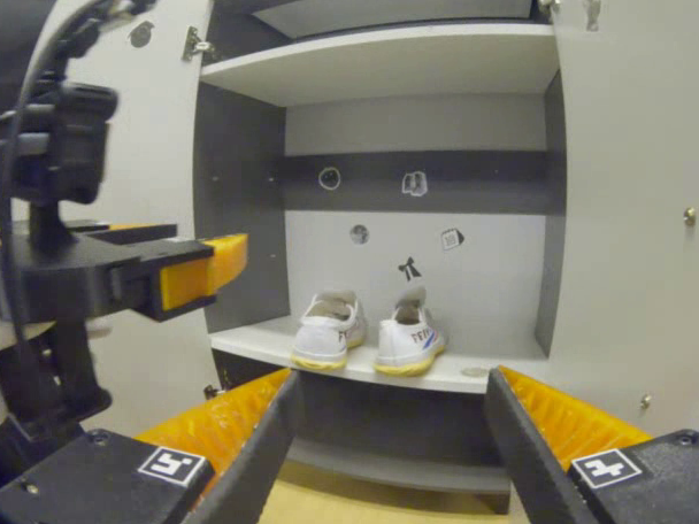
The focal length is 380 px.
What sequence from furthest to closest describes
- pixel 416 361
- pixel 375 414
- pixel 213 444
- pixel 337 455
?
pixel 375 414, pixel 337 455, pixel 416 361, pixel 213 444

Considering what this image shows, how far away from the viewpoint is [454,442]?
0.51 metres

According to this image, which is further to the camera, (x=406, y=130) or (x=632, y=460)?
(x=406, y=130)

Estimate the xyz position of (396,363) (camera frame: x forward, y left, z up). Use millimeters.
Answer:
(404, -50, -132)

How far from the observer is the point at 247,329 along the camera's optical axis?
1.963ft

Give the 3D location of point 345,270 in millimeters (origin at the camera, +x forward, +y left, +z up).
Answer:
(702, 8, -19)

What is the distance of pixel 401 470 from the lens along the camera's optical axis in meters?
0.46

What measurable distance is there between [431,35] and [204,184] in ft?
1.25

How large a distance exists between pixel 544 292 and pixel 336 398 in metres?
0.44

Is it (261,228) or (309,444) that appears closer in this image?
(309,444)

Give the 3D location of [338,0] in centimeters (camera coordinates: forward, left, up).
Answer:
(46.1, 3.5, 48.1)

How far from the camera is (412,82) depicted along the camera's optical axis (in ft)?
1.66

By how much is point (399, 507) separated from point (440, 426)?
18.4cm

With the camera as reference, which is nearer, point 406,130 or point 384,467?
point 384,467

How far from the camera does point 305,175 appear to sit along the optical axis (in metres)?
0.69

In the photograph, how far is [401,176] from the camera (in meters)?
0.62

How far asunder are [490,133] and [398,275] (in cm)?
32.8

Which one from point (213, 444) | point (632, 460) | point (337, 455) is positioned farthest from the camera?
point (337, 455)

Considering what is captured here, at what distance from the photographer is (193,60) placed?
1.369 feet

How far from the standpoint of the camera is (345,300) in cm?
53.1

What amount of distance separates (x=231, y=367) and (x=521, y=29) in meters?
0.67

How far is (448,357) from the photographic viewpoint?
48.6cm

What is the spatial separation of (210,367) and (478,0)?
78.8cm
